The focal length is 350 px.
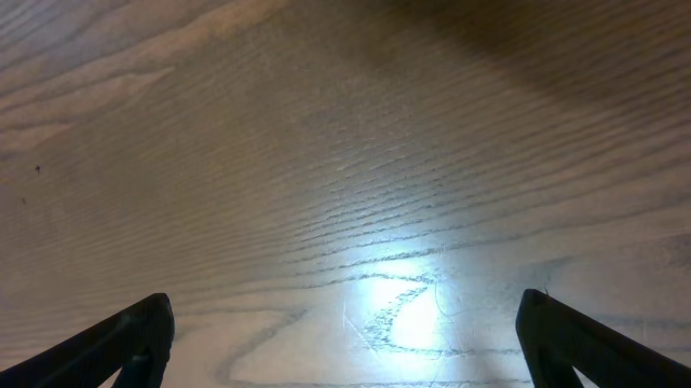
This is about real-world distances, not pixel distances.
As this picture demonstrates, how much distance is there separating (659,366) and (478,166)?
14.0cm

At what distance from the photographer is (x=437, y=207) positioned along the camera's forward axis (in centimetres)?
20.1

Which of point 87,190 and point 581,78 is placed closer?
point 581,78

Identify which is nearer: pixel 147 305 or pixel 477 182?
pixel 147 305

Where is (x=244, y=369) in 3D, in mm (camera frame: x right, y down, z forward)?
(-76, 138, 272)

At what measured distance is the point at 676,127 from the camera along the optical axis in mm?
161

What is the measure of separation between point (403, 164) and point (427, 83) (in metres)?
0.05

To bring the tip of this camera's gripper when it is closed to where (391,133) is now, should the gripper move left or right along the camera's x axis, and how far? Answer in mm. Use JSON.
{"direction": "right", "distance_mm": 28}

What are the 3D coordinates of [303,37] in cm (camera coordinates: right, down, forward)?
(-2.2, -8.9, 19.9)

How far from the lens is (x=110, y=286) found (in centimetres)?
29.3

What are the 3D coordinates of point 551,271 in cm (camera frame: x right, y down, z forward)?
(11.5, 4.3, 19.1)

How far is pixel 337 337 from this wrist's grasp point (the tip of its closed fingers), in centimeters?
16.0

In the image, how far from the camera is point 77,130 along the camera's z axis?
10.37 inches

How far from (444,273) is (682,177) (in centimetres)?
12.3

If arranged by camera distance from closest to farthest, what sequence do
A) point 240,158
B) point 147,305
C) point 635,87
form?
point 147,305 → point 635,87 → point 240,158

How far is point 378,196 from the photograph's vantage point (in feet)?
0.69

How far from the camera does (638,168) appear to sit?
0.553ft

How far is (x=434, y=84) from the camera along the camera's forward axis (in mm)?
186

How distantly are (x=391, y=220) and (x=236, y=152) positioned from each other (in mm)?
109

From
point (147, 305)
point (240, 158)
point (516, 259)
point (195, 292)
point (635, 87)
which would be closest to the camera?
point (147, 305)

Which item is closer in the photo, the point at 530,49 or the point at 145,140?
the point at 530,49

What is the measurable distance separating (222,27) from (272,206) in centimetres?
11.5

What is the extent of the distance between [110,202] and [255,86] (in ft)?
0.51

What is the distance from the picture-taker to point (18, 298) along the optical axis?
0.33 meters

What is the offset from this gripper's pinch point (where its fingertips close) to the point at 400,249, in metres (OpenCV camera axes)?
(0.035, 0.000, 0.118)

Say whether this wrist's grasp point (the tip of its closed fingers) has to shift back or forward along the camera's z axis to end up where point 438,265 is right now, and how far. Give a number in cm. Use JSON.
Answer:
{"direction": "forward", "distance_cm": 11.4}

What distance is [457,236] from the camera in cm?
20.1
